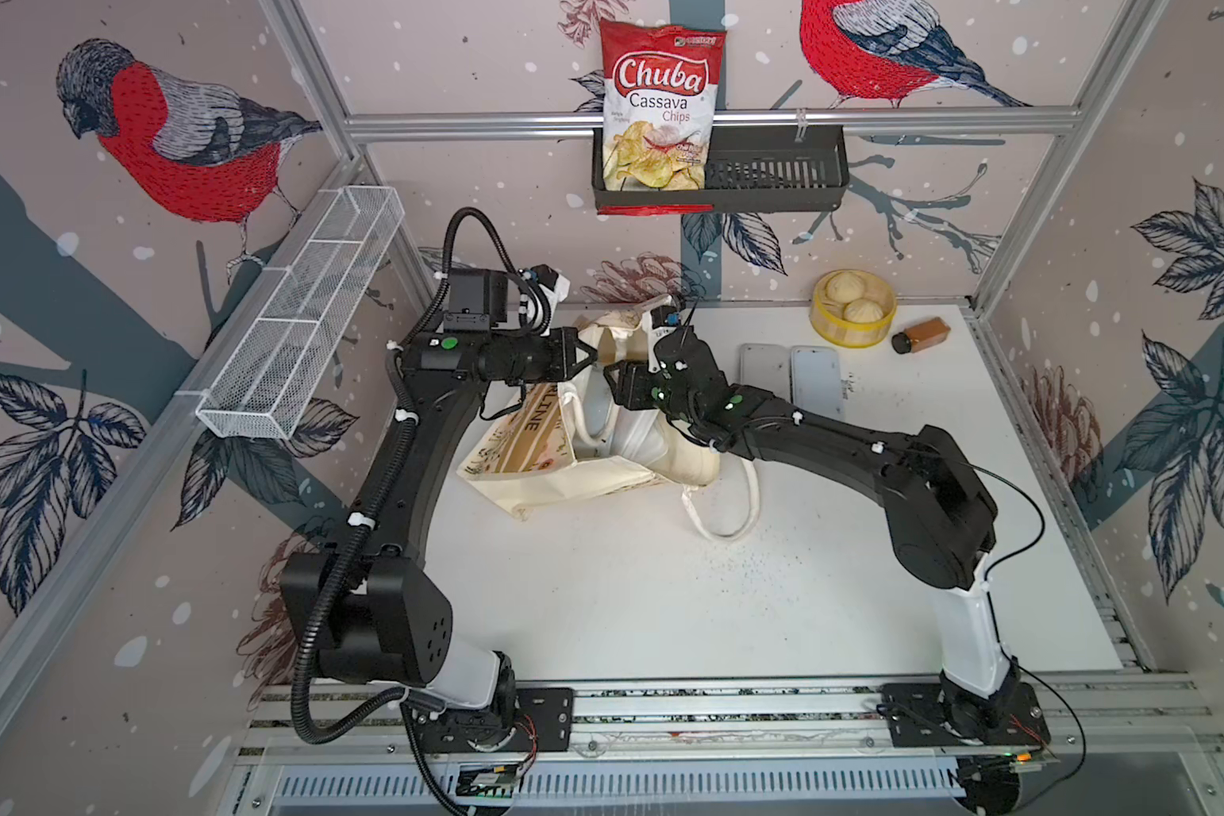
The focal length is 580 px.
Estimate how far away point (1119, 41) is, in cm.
84.4
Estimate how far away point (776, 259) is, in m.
1.205
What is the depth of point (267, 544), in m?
0.807
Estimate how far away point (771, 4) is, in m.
0.853
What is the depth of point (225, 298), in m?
0.735
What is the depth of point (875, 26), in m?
0.872
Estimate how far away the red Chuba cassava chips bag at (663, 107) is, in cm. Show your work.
True span ≈ 23.6 cm
Edge pixels: (663, 24), (663, 190)
Span in pixels = 190 − 24 = 166 px
Distance = focal length × true span ÷ span in pixels = 580 × 23.6 ÷ 166 = 82.5 cm
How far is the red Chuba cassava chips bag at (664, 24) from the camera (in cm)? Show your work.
True span ≈ 18.4 cm
Edge pixels: (601, 18), (726, 31)
Span in pixels = √((726 − 601)² + (31 − 18)²) = 126 px
Distance = focal length × true span ÷ span in pixels = 580 × 18.4 ÷ 126 = 84.7 cm
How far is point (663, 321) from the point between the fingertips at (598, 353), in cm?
10.1
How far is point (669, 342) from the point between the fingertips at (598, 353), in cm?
12.5
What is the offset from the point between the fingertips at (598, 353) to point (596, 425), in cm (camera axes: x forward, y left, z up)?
8.6, 1.4, -11.1
